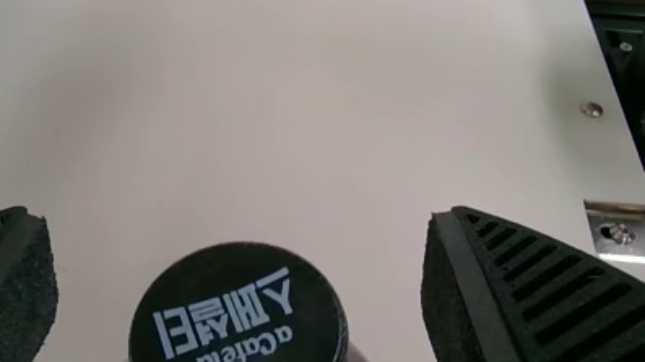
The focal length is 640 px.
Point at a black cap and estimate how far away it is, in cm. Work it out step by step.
Pixel: (239, 340)
Opposite edges: (130, 353), (345, 353)
Size in pixels = 345 − 130 = 215 px
Real size ≈ 3.7 cm
Distance = focal length × real size ÷ size in pixels = 640 × 3.7 ÷ 215 = 11.0 cm
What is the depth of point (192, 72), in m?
0.425
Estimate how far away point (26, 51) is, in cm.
44.2
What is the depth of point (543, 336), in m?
0.086
